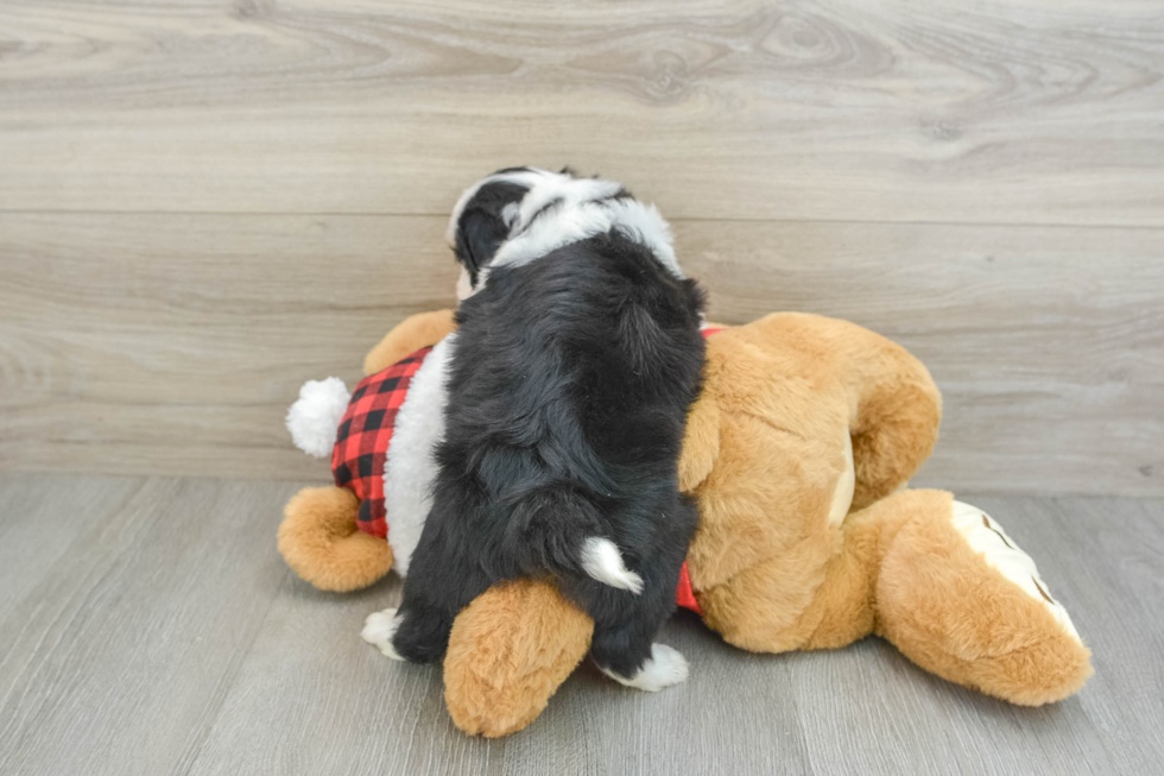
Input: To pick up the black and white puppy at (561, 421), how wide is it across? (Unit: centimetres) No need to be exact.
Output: 12 centimetres.
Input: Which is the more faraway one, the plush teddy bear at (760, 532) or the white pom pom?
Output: The white pom pom.
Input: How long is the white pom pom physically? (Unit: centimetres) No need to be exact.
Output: 5 centimetres.
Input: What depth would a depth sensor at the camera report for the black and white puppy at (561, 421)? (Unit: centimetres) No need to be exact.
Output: 45 centimetres.
